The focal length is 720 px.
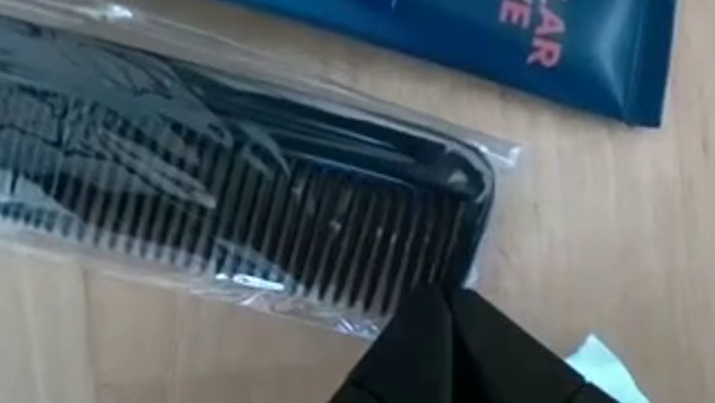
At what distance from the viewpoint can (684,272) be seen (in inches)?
4.24

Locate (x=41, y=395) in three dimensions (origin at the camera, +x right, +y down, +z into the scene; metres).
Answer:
(-0.044, 0.027, 0.102)

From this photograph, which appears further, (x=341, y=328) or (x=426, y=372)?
(x=341, y=328)

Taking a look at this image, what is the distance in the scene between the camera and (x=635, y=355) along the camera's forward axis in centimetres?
10.8

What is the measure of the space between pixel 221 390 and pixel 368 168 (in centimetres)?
3.8

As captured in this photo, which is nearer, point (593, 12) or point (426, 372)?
point (426, 372)

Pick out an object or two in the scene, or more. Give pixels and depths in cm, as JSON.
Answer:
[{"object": "bagged comb", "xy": [74, 136], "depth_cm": 9.9}]

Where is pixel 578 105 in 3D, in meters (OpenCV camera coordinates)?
(0.033, -0.014, 0.106)

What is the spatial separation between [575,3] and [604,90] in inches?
0.53

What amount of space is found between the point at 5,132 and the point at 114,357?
0.034m

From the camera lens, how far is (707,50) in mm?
108

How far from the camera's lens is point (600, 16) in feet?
0.347

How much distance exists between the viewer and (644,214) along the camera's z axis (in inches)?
4.23

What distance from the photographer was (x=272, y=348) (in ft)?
0.341

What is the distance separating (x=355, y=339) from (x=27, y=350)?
0.150 feet

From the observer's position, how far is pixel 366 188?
101mm

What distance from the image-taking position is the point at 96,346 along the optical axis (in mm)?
103
